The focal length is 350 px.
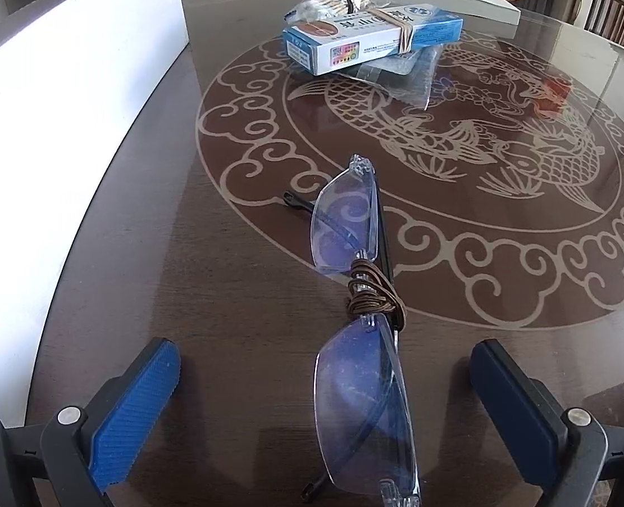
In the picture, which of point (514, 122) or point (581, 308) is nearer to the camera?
point (581, 308)

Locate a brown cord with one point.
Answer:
(375, 293)

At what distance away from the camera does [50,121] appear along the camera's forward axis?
118mm

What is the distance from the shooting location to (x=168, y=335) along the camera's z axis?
0.396 feet

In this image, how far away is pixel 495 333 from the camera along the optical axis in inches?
4.58

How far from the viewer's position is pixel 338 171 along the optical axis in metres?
0.165

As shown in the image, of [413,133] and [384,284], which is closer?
[384,284]

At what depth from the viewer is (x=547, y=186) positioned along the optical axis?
158 mm

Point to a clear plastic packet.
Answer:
(396, 76)

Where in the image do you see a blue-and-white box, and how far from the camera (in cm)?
(369, 37), 18.8 cm

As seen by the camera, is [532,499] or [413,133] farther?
[413,133]

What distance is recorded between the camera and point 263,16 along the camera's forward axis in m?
0.307

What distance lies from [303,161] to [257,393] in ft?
0.364

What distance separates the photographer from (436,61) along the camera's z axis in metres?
0.217

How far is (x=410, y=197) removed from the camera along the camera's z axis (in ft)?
0.505

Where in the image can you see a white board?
(22, 122)

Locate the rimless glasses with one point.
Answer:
[366, 338]

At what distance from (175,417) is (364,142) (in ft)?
0.511

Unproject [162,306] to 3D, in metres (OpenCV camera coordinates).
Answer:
(-0.059, 0.021, 0.127)

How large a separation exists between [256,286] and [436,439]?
3.38 inches

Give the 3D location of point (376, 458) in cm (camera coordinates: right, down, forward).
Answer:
(1.7, 5.5, 7.9)

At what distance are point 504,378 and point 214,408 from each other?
92 millimetres
